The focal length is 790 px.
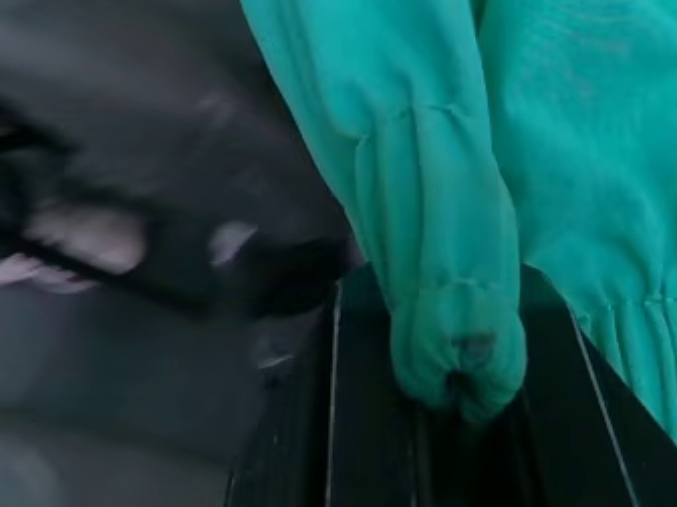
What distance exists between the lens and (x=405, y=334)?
68 mm

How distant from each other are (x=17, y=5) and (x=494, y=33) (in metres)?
0.376

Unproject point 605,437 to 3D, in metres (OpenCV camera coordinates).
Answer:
(0.022, 0.015, 0.065)

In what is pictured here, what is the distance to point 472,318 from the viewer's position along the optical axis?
0.066m

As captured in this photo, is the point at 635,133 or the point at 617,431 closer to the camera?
the point at 617,431

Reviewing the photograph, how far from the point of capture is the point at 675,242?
0.352ft

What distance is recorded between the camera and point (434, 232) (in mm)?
70

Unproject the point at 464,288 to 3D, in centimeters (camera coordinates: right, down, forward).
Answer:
(1.1, 0.3, 6.8)

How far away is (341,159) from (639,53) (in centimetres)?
5.1

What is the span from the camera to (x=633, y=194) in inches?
4.16

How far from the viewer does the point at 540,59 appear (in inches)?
4.12

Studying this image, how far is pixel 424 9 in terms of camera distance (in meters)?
0.081

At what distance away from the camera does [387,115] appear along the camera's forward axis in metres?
0.077

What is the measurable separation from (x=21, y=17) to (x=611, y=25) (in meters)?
0.384

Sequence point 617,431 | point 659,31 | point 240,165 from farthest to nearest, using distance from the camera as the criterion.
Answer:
point 240,165 → point 659,31 → point 617,431

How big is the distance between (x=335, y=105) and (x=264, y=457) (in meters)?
0.034

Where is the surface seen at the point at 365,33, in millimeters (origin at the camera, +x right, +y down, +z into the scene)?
(3, -23, 80)

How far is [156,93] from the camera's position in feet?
1.515

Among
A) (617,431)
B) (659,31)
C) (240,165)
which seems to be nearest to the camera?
(617,431)

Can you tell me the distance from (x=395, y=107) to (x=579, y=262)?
4.4cm

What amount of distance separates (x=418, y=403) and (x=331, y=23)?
1.53 inches

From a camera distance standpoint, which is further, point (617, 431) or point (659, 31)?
point (659, 31)

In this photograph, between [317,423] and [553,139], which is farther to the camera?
[553,139]
